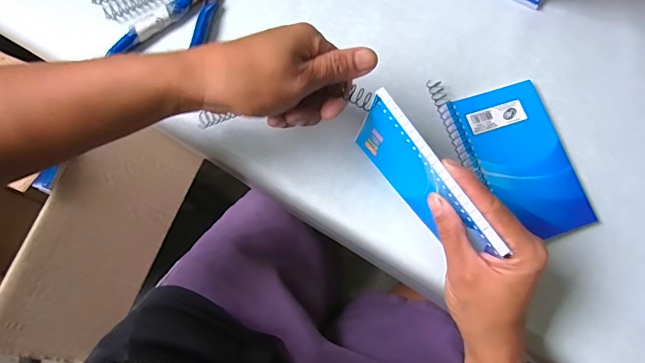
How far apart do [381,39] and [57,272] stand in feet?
1.41

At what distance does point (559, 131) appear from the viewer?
1.176 feet

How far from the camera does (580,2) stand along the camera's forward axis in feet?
1.28

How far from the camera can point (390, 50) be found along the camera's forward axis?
0.38 metres

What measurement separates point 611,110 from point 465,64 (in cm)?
12.9

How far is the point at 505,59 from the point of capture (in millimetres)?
373

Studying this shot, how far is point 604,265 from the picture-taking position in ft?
1.09

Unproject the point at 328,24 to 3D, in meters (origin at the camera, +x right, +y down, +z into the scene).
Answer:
(0.005, -0.143, 0.381)

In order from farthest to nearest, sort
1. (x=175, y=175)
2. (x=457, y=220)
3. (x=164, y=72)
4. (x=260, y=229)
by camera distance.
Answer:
1. (x=175, y=175)
2. (x=260, y=229)
3. (x=457, y=220)
4. (x=164, y=72)

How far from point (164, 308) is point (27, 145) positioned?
0.710ft

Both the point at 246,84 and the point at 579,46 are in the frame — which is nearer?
the point at 246,84

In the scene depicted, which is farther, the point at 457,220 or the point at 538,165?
the point at 538,165

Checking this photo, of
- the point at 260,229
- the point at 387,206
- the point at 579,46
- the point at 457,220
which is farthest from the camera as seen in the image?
the point at 260,229

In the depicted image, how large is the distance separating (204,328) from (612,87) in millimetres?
429

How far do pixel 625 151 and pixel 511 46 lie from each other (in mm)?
131

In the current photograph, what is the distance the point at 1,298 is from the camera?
435mm

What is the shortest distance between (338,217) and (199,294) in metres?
0.18

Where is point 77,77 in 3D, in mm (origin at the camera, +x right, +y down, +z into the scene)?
(-143, -61, 245)

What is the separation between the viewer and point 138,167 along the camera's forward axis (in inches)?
20.49

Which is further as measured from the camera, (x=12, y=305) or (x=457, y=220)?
(x=12, y=305)

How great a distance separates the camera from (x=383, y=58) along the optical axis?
0.38 m

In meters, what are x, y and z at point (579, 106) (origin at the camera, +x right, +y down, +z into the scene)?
(0.223, -0.065, 0.363)

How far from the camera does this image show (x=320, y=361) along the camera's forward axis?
1.337ft
